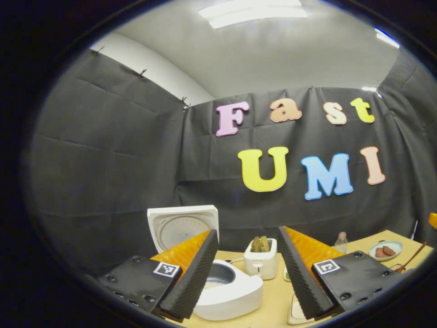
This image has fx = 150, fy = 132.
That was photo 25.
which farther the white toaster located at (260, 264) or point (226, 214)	point (226, 214)
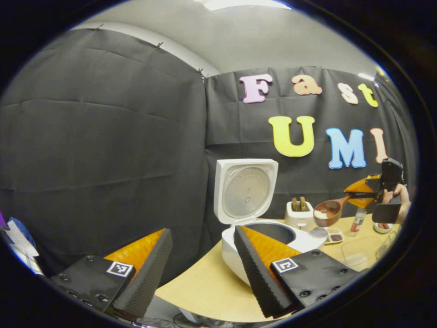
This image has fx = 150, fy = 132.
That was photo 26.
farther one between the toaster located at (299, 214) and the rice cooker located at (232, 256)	toaster
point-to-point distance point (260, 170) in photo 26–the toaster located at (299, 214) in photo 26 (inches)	12.5
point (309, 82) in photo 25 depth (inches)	73.7
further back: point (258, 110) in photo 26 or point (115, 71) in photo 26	point (258, 110) in photo 26
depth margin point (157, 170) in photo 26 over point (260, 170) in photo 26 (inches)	10.4
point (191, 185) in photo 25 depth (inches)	44.3
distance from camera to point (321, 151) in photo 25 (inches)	30.5
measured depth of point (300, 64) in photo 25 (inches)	61.8
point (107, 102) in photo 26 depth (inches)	18.3
